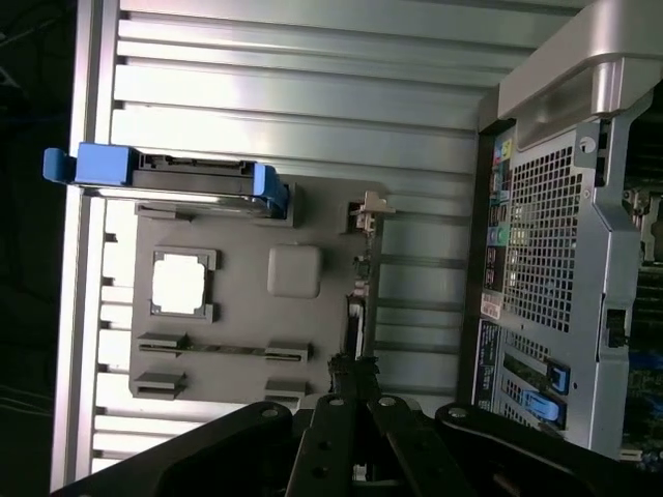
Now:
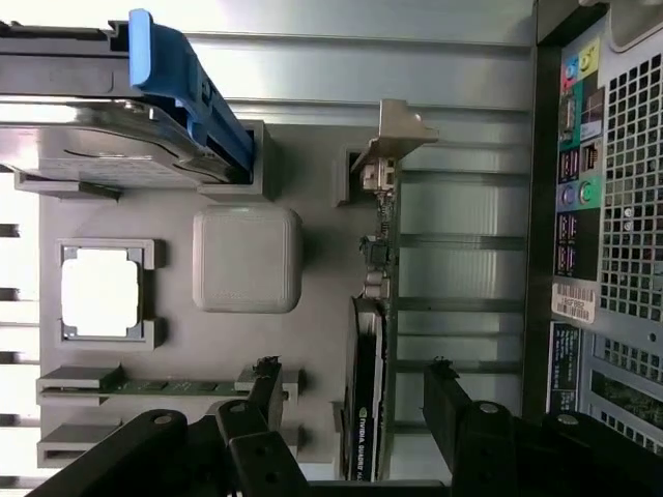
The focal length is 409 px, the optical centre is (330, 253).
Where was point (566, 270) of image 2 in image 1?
[489, 285]
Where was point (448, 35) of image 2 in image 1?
[421, 120]
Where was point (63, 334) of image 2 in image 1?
[151, 311]
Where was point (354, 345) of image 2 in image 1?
[346, 327]
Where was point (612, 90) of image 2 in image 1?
[515, 174]
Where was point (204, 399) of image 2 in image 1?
[245, 359]
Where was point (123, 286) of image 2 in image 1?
[194, 280]
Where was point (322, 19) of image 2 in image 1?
[336, 105]
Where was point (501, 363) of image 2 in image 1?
[447, 346]
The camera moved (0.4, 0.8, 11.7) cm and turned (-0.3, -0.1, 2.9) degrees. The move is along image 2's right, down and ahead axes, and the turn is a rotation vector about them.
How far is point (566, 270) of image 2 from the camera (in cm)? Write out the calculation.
Match in image 1: (489, 285)
Lens distortion: small
Corrected for the turn = (489, 285) rotated by (0.3, 0.1, -2.9) degrees = (491, 275)
Disparity in x = 491 - 566 = -75 px
Pixels from centre = 491 - 330 = 161 px
Depth = (focal length * move right - pixels from centre * move ahead) / disparity = (409 * 0.4 - 161 * 11.7) / (-75) = (163.6 - 1883.7) / (-75) = -1720.1 / (-75) = 22.9 cm
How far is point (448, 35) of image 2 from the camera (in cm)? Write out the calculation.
Match in image 1: (421, 120)
Lens distortion: small
Corrected for the turn = (421, 120) rotated by (0.3, 0.1, -2.9) degrees = (415, 113)
Disparity in y = 113 - 35 = 78 px
Pixels from centre = 113 - 253 = -140 px
Depth = (focal length * move down - pixels from centre * move ahead) / disparity = (409 * 0.8 - (-140) * 11.7) / 78 = (327.2 - (-1638)) / 78 = 1965.2 / 78 = 25.2 cm
